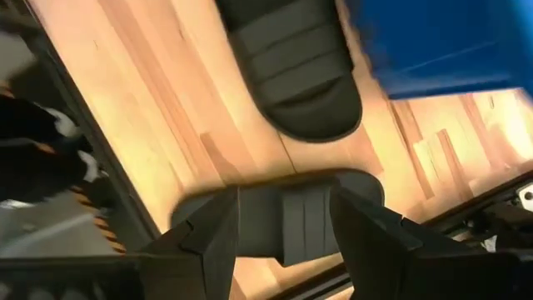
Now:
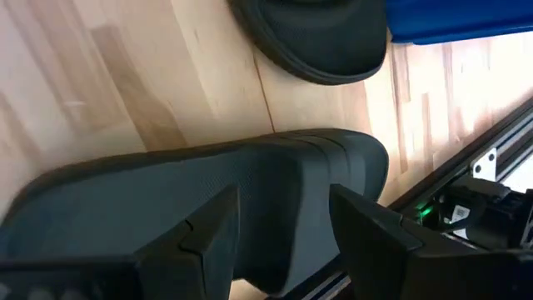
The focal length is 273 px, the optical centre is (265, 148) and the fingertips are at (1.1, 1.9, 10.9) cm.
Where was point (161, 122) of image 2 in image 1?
[231, 172]
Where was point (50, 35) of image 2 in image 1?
[185, 140]
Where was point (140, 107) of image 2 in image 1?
[221, 166]
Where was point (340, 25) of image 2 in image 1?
[323, 107]
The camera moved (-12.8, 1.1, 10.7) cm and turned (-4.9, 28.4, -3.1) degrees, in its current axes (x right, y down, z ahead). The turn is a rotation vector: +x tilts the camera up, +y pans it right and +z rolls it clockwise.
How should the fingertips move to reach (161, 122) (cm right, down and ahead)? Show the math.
Match in image 1: (231, 172)
Lens distortion: small
With the camera's turn undone = (231, 172) rotated by (4.9, -28.4, 3.1) degrees = (70, 144)
Shift in x = 70 - 161 = -91 px
Pixels from centre = 70 - 265 = -195 px
Depth = (focal length · move right - pixels from centre · move ahead) / shift = (273 · (-12.8) - (-195) · 10.7) / (-91) = (-3494.4 - (-2086.5)) / (-91) = -1407.9 / (-91) = 15.5 cm
Right of the camera = (x - centre x) · depth / focal length = (161 - 265) · 15.5 / 273 = -5.9 cm
Down from the camera = (y - centre y) · depth / focal length = (122 - 148) · 15.5 / 273 = -1.5 cm
From the fingertips = (right, down, depth) - fingertips = (-5.9, -1.5, 15.5) - (1.1, 1.9, 10.9) = (-7.0, -3.4, 4.6) cm
Would closing now pinch that exact spot? no
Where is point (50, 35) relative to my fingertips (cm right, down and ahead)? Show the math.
Match in image 1: (185, 140)
Lens distortion: small
With the camera's turn undone = (185, 140) rotated by (4.9, -28.4, 3.1) degrees = (-6, 98)
Shift in y = 98 - 35 = 63 px
Pixels from centre = 98 - 148 = -50 px
Depth = (focal length · move down - pixels from centre · move ahead) / shift = (273 · 1.1 - (-50) · 10.7) / 63 = (300.3 - (-535)) / 63 = 835.3 / 63 = 13.3 cm
Right of the camera ≈ -10.6 cm
Down from the camera ≈ -5.6 cm
From the fingertips = (right, down, depth) - fingertips = (-10.6, -5.6, 13.3) - (1.1, 1.9, 10.9) = (-11.7, -7.5, 2.4) cm
Would closing now pinch that exact spot? no
